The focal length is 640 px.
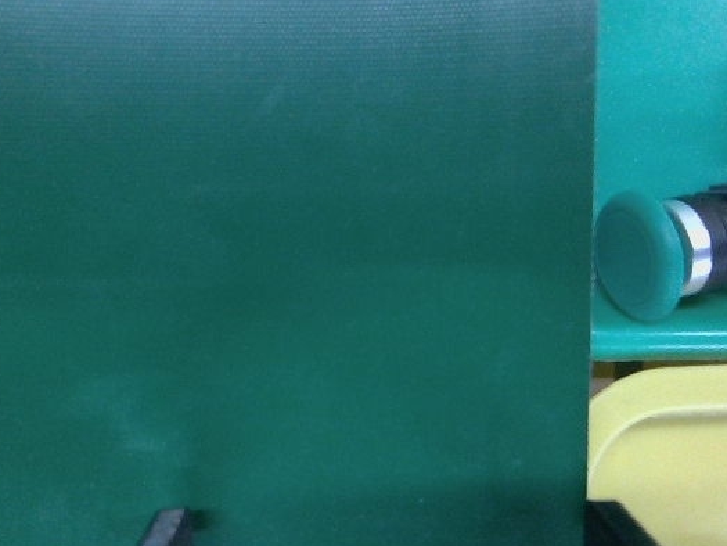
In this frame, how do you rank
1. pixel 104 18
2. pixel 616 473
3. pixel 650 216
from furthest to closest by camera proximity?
pixel 616 473 → pixel 650 216 → pixel 104 18

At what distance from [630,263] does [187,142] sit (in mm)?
131

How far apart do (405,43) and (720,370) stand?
13.7cm

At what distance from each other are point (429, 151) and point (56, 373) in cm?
9.3

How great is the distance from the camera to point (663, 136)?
217mm

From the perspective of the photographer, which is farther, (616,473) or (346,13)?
(616,473)

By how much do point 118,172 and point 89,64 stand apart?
0.87 inches

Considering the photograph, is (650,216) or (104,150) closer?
(104,150)

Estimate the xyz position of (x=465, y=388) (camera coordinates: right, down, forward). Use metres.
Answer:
(0.023, 0.026, 0.146)

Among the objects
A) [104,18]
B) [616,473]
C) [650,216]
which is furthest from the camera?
[616,473]

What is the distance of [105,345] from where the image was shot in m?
0.135

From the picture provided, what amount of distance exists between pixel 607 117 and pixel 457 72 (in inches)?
3.84

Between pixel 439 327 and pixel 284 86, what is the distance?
0.061 metres

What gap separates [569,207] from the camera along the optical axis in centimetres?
14.5

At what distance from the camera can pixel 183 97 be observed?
0.132 metres

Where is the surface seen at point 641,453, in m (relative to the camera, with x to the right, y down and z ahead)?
(0.097, 0.063, 0.228)

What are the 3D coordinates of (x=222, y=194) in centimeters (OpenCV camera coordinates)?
(-3.0, -1.6, 13.5)

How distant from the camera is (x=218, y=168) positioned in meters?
0.134

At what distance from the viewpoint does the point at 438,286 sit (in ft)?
0.468

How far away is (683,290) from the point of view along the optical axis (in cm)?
18.7

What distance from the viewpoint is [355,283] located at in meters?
0.140

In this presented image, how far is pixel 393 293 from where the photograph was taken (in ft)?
0.464
